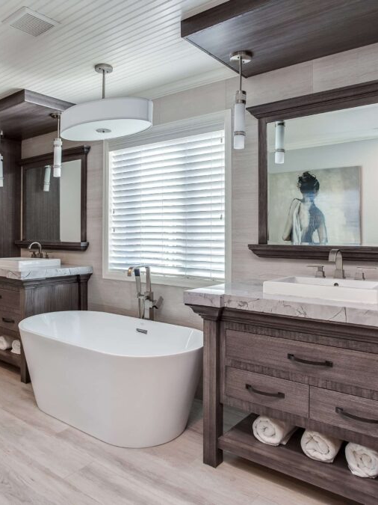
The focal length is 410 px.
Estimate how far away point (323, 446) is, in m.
1.90
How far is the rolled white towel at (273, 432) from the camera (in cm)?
204.1
